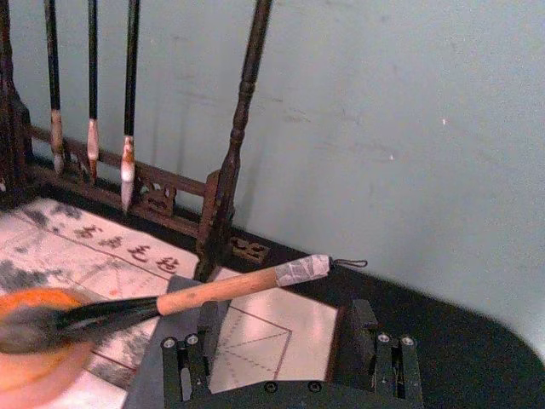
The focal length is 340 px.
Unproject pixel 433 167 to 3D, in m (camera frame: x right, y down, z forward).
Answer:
(0.182, -0.042, 0.372)

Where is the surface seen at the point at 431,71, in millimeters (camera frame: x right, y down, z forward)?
(163, -136, 337)

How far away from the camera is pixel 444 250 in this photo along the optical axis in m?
0.406

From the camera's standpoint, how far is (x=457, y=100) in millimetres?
340

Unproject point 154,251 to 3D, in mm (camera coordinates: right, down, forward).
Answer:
(-132, 53, 380)

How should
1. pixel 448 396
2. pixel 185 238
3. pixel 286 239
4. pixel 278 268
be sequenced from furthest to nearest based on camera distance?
pixel 286 239 → pixel 185 238 → pixel 448 396 → pixel 278 268

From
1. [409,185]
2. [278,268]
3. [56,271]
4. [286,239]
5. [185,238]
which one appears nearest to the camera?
[278,268]

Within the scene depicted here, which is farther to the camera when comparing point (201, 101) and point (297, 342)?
point (201, 101)

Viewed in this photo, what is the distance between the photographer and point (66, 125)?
496 millimetres

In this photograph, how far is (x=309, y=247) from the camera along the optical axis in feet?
1.504

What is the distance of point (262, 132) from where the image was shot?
41.5cm

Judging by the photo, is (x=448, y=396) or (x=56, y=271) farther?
(x=56, y=271)

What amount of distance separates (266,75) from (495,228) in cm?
31.6

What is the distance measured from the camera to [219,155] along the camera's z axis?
0.444 meters

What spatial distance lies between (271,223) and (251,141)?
0.380 feet

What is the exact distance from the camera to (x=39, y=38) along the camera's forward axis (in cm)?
45.6

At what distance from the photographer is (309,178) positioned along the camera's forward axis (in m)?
0.421

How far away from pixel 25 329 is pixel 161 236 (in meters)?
0.196

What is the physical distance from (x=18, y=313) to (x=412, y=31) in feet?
1.361

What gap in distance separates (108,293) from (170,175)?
12.6cm

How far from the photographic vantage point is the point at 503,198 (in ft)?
1.194

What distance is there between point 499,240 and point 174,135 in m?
0.423

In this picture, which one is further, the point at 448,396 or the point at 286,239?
the point at 286,239
